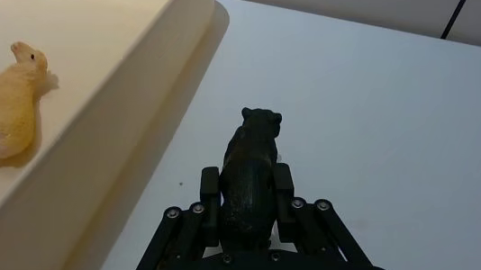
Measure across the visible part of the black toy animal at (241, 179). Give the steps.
Physical size ≈ 2.4 cm
Opposite edges: (220, 178), (273, 181)
Size in pixels = √((273 - 220)² + (181 - 178)²) = 53 px
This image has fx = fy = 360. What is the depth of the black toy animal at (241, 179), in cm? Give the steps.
Distance = focal length × physical size / size in pixels = 360 × 2.4 / 53 = 16.3 cm
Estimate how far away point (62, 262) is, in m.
0.162
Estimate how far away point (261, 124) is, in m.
0.182
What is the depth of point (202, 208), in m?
0.149
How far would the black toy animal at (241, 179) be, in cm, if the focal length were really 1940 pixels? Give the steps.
Distance = focal length × physical size / size in pixels = 1940 × 2.4 / 53 = 87.8 cm
